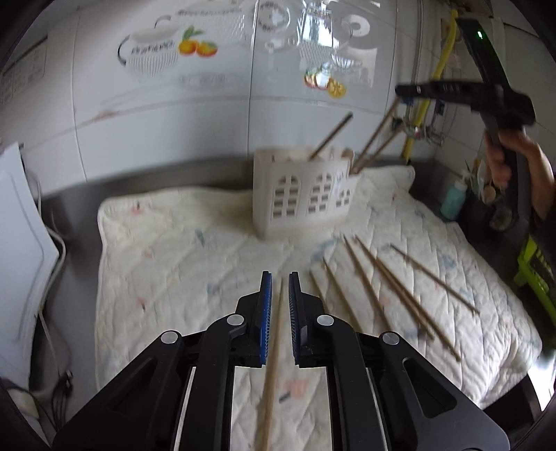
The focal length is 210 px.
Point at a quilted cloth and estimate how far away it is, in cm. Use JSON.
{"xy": [182, 252], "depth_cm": 31.9}
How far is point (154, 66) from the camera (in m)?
0.226
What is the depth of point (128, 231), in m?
0.324
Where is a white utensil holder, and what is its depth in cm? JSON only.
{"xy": [300, 196], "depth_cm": 33.3}
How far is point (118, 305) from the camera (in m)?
0.220
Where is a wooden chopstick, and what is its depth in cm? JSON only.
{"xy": [412, 260], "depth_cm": 34.5}
